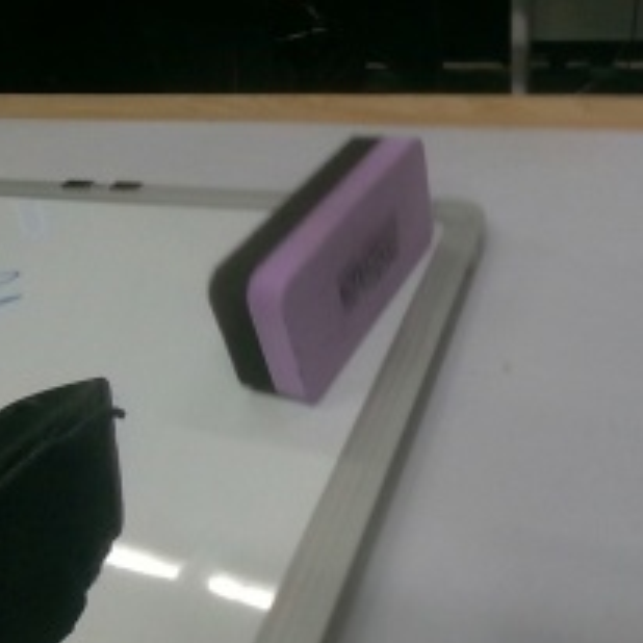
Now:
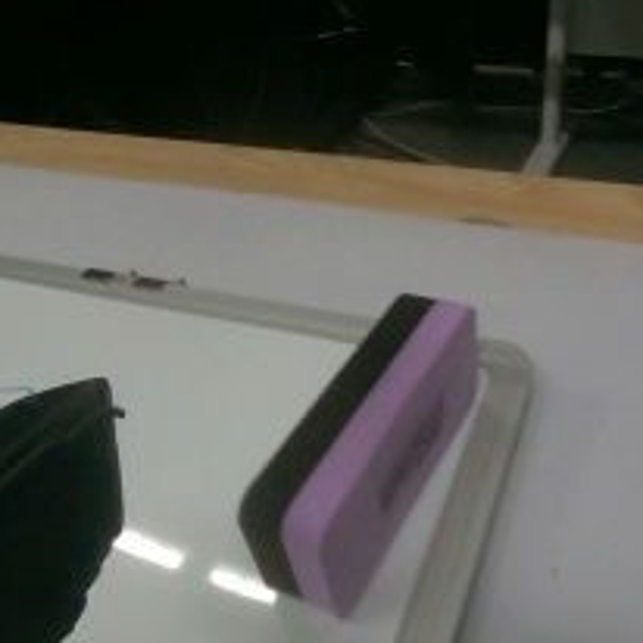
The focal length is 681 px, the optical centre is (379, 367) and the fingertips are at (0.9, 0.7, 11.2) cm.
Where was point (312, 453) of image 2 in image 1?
[273, 239]
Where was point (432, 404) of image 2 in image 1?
[385, 217]
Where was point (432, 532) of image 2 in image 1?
[392, 341]
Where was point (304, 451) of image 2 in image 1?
[266, 238]
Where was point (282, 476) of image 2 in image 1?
[247, 258]
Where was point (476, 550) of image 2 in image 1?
[432, 344]
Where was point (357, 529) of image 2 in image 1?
[318, 306]
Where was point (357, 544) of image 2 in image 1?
[318, 322]
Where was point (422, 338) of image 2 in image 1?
[374, 159]
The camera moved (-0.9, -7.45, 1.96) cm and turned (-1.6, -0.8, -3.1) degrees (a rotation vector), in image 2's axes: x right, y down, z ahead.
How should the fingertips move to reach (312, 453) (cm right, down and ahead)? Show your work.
Match in image 1: (273, 239)
Lens distortion: small
With the camera's turn undone = (273, 239) rotated by (1.6, 0.8, 3.1) degrees = (290, 214)
Shift in y = 214 - 453 = -239 px
Pixels from centre = 214 - 367 = -153 px
Depth = (focal length * move down - pixels from centre * move ahead) / shift = (681 * (-7.45) - (-153) * 1.96) / (-239) = (-5073.45 - (-299.88)) / (-239) = -4773.57 / (-239) = 20.0 cm
Right of the camera = (x - centre x) * depth / focal length = (312 - 379) * 20.0 / 681 = -2.0 cm
Down from the camera = (y - centre y) * depth / focal length = (453 - 367) * 20.0 / 681 = 2.5 cm
Offset = (right, down, depth) - fingertips = (-2.0, 2.5, 20.0) - (0.9, 0.7, 11.2) = (-2.9, 1.8, 8.8) cm
Between the fingers? no
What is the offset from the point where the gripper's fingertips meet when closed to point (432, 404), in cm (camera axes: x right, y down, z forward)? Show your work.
Match in image 1: (385, 217)
Lens distortion: small
With the camera's turn undone = (385, 217) rotated by (1.6, 0.8, 3.1) degrees = (403, 198)
Shift in y = 198 - 404 = -206 px
Pixels from centre = 198 - 367 = -169 px
Depth = (focal length * move down - pixels from centre * move ahead) / shift = (681 * (-7.45) - (-169) * 1.96) / (-206) = (-5073.45 - (-331.24)) / (-206) = -4742.21 / (-206) = 23.0 cm
Right of the camera = (x - centre x) * depth / focal length = (432 - 379) * 23.0 / 681 = 1.8 cm
Down from the camera = (y - centre y) * depth / focal length = (404 - 367) * 23.0 / 681 = 1.2 cm
Offset = (right, down, depth) - fingertips = (1.8, 1.2, 23.0) - (0.9, 0.7, 11.2) = (0.9, 0.5, 11.8) cm
Between the fingers? no
